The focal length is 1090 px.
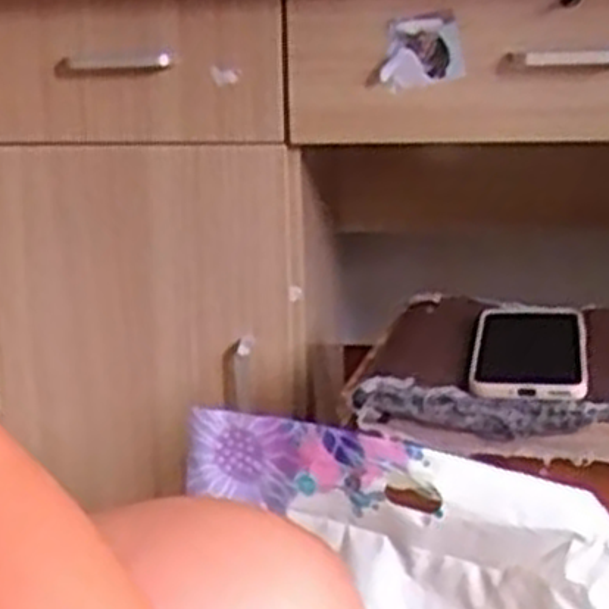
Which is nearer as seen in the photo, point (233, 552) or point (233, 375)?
point (233, 552)

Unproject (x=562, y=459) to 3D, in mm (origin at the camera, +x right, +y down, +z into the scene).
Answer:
(174, 104, 752)

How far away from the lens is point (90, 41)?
97.4cm

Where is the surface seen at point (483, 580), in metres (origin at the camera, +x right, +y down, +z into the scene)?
(0.112, 0.174, 0.707)

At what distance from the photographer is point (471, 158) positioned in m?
1.256

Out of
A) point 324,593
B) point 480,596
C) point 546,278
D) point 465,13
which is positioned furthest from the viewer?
point 546,278

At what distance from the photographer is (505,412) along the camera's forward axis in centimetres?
77.0

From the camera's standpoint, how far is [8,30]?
3.331ft

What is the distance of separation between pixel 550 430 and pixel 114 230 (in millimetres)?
461

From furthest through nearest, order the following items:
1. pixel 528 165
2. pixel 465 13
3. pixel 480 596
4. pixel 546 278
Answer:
1. pixel 546 278
2. pixel 528 165
3. pixel 465 13
4. pixel 480 596

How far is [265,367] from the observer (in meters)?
1.048

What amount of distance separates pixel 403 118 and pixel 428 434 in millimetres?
316

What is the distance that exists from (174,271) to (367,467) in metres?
0.349

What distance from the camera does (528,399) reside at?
769mm

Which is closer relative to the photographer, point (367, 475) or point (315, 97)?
point (367, 475)

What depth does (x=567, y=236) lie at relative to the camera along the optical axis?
49.56 inches

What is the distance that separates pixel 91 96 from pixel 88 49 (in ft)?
0.146

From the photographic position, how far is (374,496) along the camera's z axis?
739 mm

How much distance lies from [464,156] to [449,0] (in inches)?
14.56

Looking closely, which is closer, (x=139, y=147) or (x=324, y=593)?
(x=324, y=593)

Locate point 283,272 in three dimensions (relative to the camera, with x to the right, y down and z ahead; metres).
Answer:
(-0.020, -0.030, 1.019)

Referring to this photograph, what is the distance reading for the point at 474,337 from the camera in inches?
37.50

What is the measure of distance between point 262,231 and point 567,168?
1.060ft
